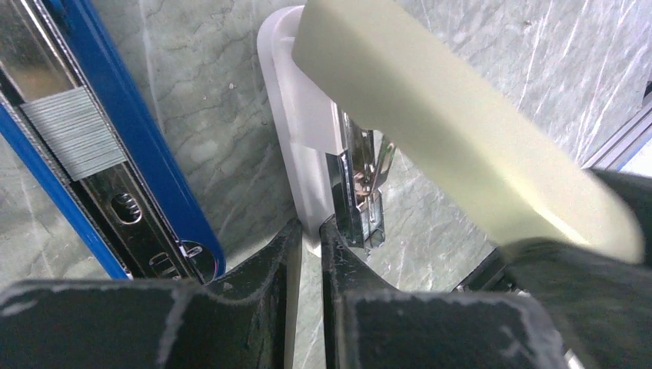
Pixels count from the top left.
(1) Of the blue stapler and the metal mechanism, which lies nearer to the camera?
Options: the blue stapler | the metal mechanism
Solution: the blue stapler
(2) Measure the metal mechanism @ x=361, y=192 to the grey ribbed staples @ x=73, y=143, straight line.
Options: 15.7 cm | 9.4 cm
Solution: 9.4 cm
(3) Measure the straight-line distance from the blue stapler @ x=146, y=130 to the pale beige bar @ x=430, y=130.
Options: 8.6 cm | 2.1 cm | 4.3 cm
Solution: 8.6 cm
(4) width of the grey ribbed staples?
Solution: 1.3 cm
